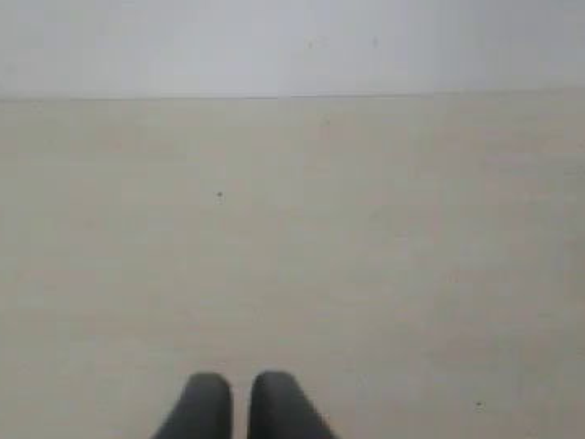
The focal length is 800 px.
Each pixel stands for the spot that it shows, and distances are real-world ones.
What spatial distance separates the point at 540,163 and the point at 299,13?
229 millimetres

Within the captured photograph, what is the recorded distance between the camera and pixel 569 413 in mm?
377

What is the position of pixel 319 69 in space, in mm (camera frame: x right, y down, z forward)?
(23, -130, 698)

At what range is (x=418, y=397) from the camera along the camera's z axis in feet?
1.254

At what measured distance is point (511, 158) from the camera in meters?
0.605

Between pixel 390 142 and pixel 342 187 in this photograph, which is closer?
pixel 342 187

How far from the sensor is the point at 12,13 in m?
0.652

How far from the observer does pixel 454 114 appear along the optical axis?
67.4cm

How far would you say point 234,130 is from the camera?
0.640 meters

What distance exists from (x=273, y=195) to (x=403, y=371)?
0.625 feet

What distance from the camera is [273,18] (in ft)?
2.203

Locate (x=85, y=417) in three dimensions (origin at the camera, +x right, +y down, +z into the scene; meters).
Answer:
(-0.096, 0.092, 0.366)

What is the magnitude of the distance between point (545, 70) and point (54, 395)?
20.52 inches

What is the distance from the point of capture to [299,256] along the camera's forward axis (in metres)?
0.488

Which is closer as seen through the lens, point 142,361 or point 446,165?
point 142,361

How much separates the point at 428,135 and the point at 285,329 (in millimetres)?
271

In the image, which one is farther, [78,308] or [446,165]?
[446,165]

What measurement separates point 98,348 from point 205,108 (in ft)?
1.048

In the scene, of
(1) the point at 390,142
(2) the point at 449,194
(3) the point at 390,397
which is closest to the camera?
(3) the point at 390,397

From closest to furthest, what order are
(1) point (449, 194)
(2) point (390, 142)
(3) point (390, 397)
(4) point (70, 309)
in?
(3) point (390, 397), (4) point (70, 309), (1) point (449, 194), (2) point (390, 142)

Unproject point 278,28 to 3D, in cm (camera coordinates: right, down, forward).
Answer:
(-1.2, -15.9, 67.6)

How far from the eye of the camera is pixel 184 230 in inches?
20.11

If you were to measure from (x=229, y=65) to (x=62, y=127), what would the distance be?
0.152 meters
